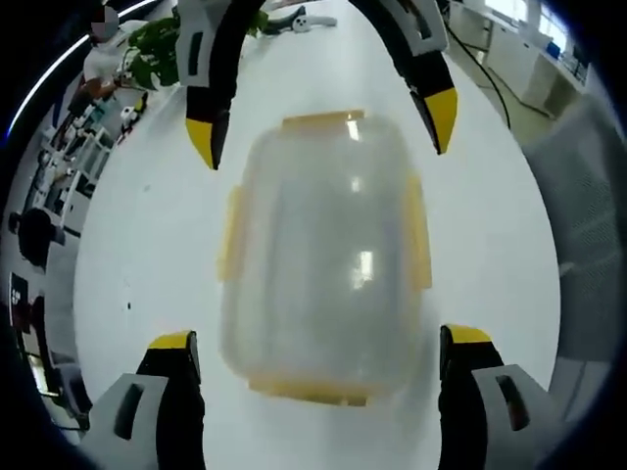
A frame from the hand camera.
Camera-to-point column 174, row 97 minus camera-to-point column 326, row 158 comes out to 20.3cm.
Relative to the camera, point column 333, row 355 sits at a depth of 14.8cm.
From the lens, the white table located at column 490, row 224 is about 15.2cm away.
